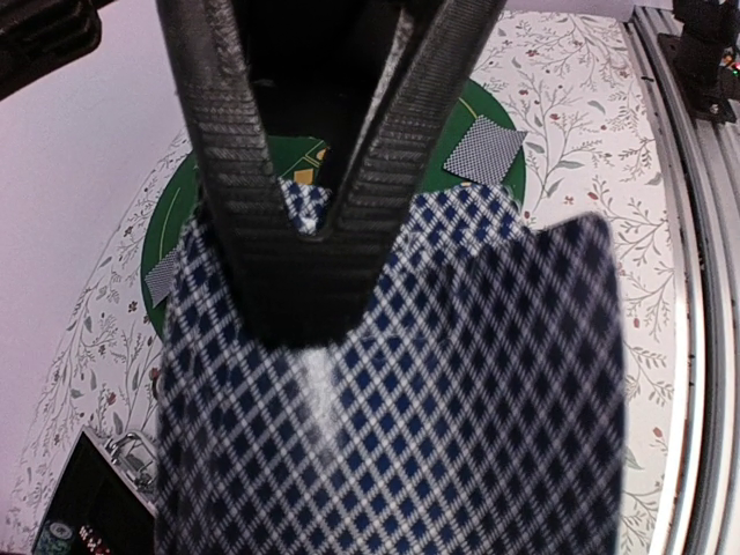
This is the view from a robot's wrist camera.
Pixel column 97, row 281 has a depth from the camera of 47.8 centimeters.
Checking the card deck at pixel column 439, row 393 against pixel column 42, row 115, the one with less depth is the card deck at pixel column 439, row 393.
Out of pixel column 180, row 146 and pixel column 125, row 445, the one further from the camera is pixel column 180, row 146.
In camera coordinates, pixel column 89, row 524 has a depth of 28.1 centimeters.
